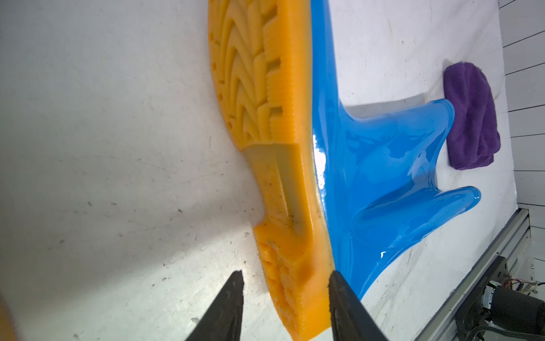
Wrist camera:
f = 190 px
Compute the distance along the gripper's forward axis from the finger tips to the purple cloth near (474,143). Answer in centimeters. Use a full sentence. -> Measured along the approach axis, the fingertips are short of the purple cloth near (474,143) by 21.5 cm.
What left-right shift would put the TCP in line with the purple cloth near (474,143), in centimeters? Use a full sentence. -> The TCP must translate sideways to align with the purple cloth near (474,143), by 30.2 cm to the right.
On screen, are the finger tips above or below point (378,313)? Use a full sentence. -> The finger tips appear above point (378,313) in the picture.
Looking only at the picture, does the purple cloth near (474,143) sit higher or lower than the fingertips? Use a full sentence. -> In the picture, the purple cloth near (474,143) appears higher than the fingertips.
